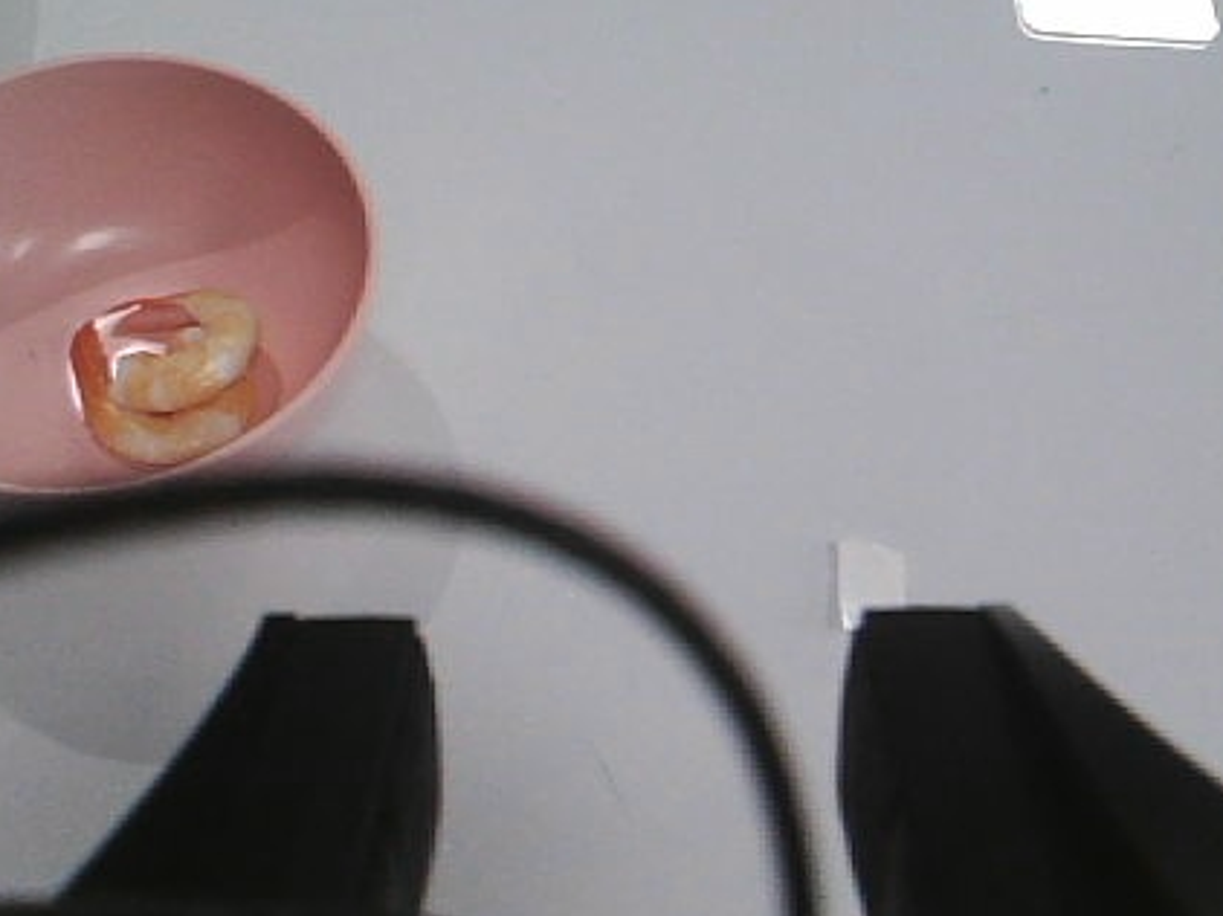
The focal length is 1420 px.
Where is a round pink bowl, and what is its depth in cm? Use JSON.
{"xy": [85, 184], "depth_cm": 40.4}
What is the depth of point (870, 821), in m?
0.099
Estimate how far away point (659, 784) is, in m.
0.356
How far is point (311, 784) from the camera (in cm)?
8.6
